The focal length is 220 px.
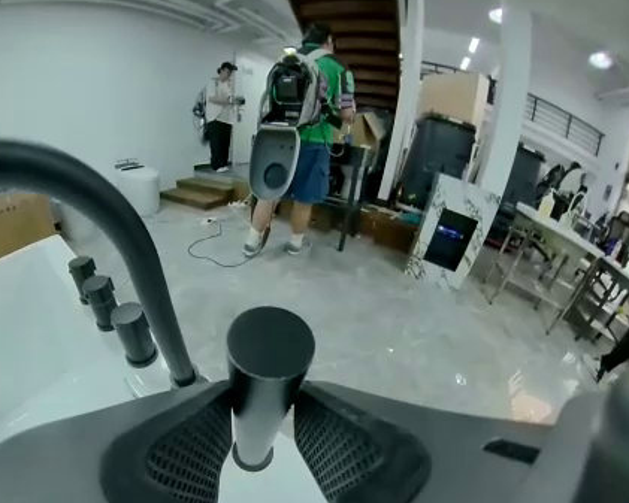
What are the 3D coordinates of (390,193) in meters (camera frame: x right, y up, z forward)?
(0.845, 0.640, 2.503)

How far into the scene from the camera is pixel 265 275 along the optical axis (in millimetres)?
1487

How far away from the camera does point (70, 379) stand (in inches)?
6.75

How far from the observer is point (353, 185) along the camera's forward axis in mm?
1883

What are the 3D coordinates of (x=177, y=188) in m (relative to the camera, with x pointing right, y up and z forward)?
(-1.937, 0.966, 2.822)

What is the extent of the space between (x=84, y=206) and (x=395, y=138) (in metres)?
2.62

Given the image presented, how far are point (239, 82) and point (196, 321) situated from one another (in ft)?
13.83

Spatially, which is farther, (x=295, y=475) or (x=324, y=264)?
(x=324, y=264)

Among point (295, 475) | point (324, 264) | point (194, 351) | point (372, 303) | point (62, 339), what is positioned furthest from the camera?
point (324, 264)

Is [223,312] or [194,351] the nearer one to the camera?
[194,351]

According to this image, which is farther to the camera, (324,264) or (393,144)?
(393,144)

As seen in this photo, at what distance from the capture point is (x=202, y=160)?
3255 millimetres

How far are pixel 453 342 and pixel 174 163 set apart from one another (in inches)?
146.48

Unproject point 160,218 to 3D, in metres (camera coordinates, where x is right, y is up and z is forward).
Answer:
(-1.630, 0.396, 2.055)

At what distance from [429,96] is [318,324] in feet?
13.11

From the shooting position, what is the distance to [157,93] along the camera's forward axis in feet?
7.12

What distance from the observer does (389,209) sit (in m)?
2.40

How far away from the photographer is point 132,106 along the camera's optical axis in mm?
1925

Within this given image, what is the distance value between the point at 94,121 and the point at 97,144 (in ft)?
0.85

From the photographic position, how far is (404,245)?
2.30 meters

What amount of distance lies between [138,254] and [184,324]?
1.08 meters

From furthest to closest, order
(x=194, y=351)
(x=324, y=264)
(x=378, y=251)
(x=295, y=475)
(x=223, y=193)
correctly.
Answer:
(x=223, y=193) → (x=378, y=251) → (x=324, y=264) → (x=194, y=351) → (x=295, y=475)

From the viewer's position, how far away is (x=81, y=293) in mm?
262
